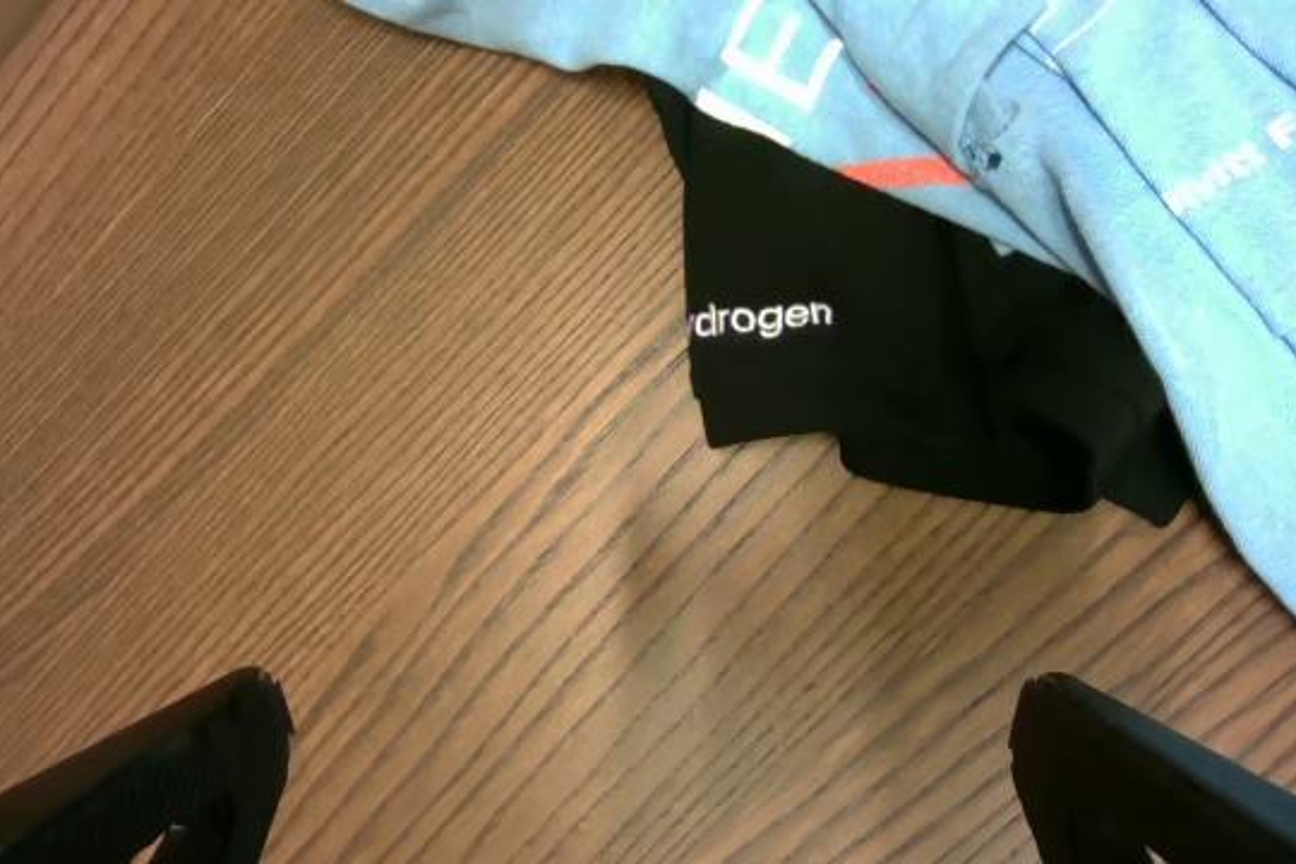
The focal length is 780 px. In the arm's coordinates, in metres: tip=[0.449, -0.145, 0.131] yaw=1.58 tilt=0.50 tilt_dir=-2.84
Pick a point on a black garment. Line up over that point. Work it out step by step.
Black garment: at (956, 358)
Where the gripper would land: (721, 568)
Error right in the picture ~ 0.066 m
Error up in the picture ~ 0.060 m
Picture right, in the arm's axes = (cos(yaw), sin(yaw)) = (cos(1.58), sin(1.58)) = (-0.009, 1.000)
Picture up, in the arm's axes = (-sin(yaw), cos(yaw)) = (-1.000, -0.009)
Move = error right * picture right + error up * picture up = 0.066 * (-0.009, 1.000) + 0.060 * (-1.000, -0.009) = (-0.061, 0.065) m
New position = tip + move = (0.449, -0.145) + (-0.061, 0.065) = (0.388, -0.080) m
Length of the move = sqrt((-0.061)**2 + 0.065**2) = 0.089 m
Lined up to begin with (within 0.02 m)? 0.089 >= 0.02, so no
